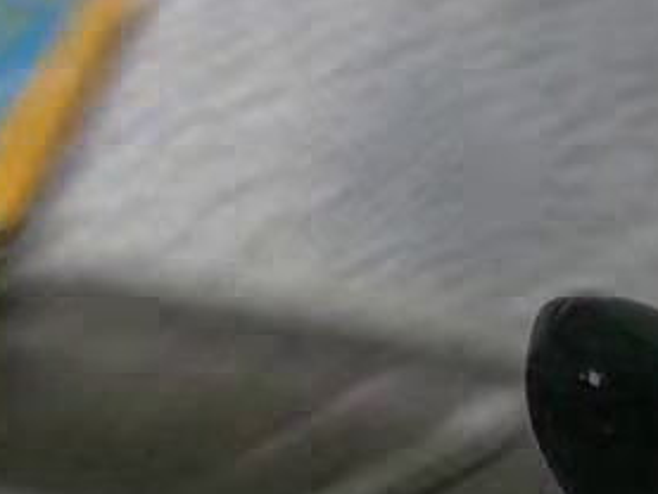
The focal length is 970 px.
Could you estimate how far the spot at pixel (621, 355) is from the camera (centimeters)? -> 9.1 centimeters.
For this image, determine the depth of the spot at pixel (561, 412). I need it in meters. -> 0.101 meters.
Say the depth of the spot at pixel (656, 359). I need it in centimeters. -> 8.6 centimeters.
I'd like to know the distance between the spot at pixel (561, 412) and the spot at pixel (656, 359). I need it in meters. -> 0.017 meters.
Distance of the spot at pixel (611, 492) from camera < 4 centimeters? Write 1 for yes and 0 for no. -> 0
